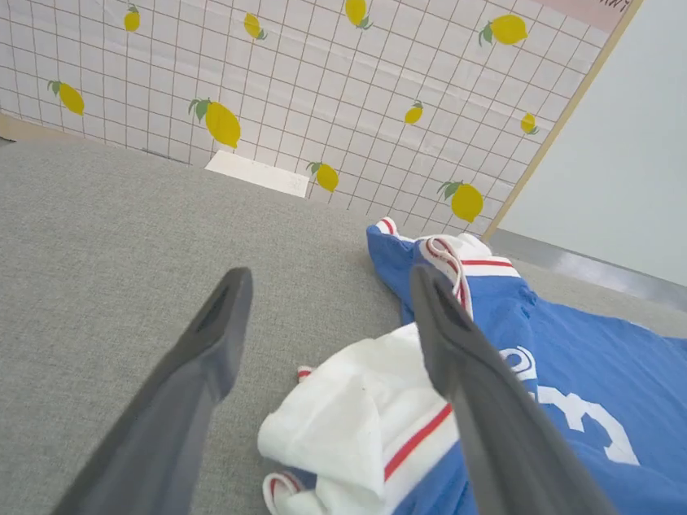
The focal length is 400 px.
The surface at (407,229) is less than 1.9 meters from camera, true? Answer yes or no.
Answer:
yes
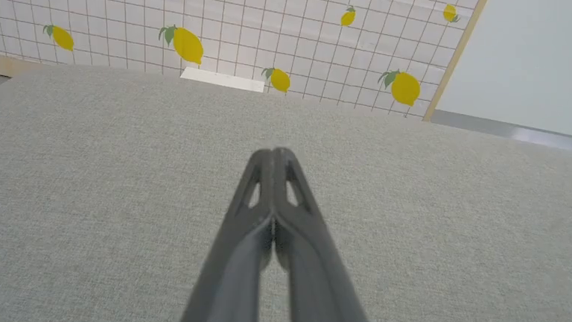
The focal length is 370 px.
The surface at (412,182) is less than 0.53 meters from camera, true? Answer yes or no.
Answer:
yes
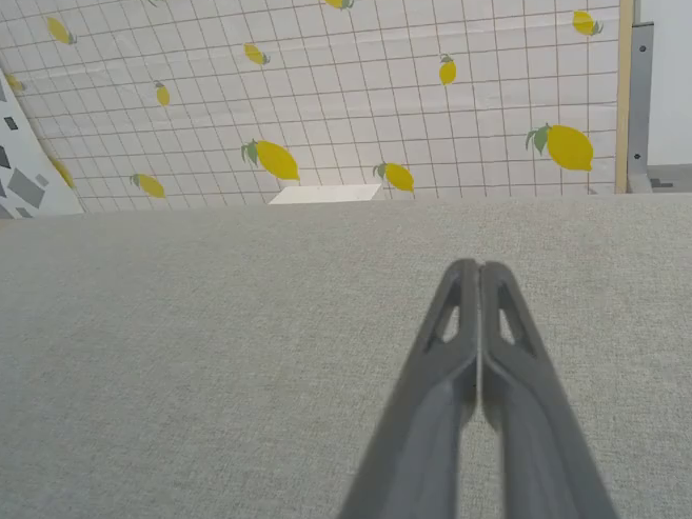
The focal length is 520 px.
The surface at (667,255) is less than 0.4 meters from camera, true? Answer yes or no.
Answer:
yes
